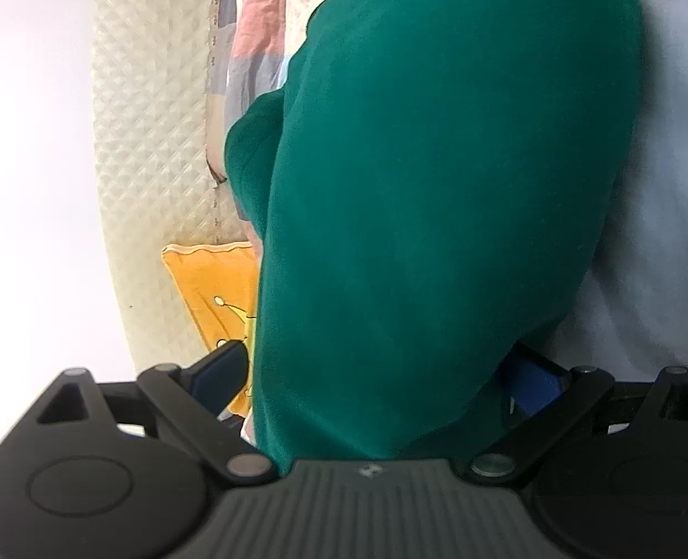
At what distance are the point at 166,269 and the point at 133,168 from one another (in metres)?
0.342

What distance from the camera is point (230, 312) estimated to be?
117.7cm

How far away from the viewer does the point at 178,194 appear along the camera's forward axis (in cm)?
115.8

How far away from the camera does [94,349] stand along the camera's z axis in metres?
1.411

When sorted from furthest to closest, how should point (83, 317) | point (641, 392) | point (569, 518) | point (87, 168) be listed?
point (83, 317) → point (87, 168) → point (641, 392) → point (569, 518)

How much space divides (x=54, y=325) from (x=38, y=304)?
10.3 centimetres

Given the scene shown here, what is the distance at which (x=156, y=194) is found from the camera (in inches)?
45.16

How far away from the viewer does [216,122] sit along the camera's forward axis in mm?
989

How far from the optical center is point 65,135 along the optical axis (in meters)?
1.040

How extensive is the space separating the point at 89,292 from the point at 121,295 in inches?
6.25

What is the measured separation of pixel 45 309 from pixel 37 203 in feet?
1.358

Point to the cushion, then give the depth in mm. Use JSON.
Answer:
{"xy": [209, 286], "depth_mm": 1168}

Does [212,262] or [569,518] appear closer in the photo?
[569,518]

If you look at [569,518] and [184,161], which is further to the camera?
[184,161]

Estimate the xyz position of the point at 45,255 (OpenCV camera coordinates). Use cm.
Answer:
(-106.7, -6.0, 119.5)

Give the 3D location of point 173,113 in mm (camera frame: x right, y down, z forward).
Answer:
(-494, -460, 1045)

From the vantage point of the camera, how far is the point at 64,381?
0.077m

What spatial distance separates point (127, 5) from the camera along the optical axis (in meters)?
0.867
